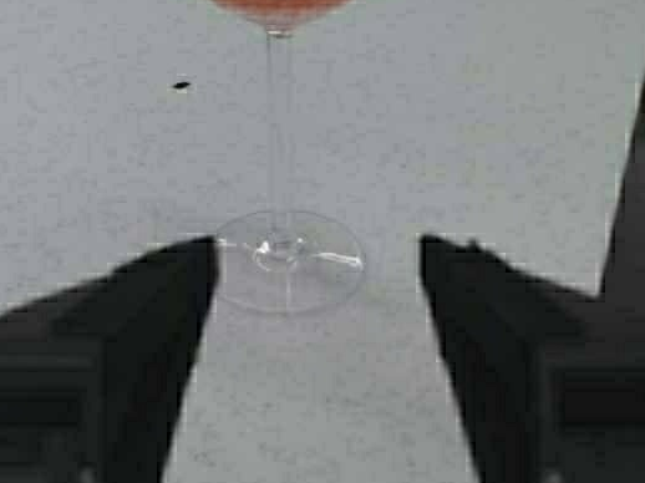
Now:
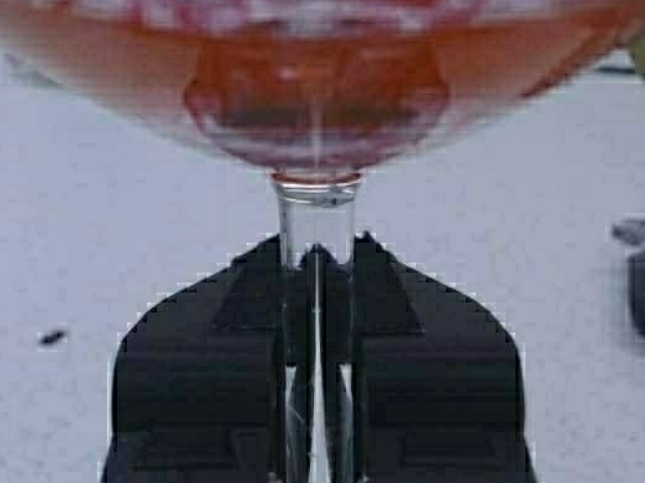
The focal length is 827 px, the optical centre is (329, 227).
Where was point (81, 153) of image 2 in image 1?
out of view
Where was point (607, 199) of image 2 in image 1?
[565, 45]
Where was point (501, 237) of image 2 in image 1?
[473, 65]
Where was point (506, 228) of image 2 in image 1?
[480, 59]
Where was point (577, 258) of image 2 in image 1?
[516, 84]
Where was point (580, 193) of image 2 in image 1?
[549, 39]
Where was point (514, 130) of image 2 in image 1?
out of view
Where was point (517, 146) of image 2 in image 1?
out of view
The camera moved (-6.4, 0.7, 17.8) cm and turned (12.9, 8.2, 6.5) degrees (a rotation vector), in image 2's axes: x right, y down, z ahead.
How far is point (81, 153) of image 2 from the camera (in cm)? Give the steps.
Match in image 1: out of view, so can't triangulate
Depth by eye ≈ 47.7 cm
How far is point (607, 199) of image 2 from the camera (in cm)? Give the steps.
Match in image 1: (565, 45)
Lens distortion: small
Corrected for the turn = (565, 45) rotated by (-12.9, -8.2, -6.5) degrees = (426, 219)
Parallax in x = 426 - 607 = -181 px
Pixels from centre = 426 - 329 = 97 px
Depth = (focal length · move right - pixels from centre · move ahead) / parallax = (827 · (-6.4) - 97 · 17.8) / (-181) = (-5292.8 - 1726.6) / (-181) = -7019.4 / (-181) = 38.8 cm
